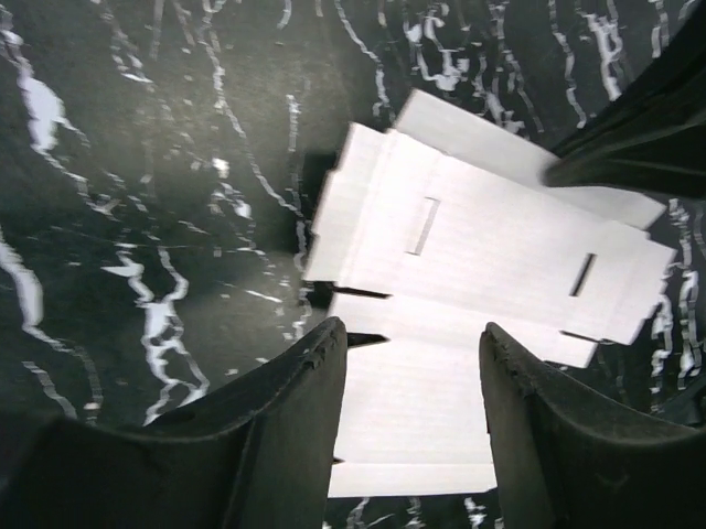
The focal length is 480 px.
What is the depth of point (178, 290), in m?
0.223
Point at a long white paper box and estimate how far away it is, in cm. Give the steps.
Location: (483, 248)
Opposite edges: (370, 495), (536, 147)
Span in pixels = √((536 - 370)² + (495 - 147)²) = 386 px
Real span ≈ 22.6 cm
Depth = focal length × real span / span in pixels = 480 × 22.6 / 386 = 28.1 cm
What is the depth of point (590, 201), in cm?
28.2
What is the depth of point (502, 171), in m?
0.252
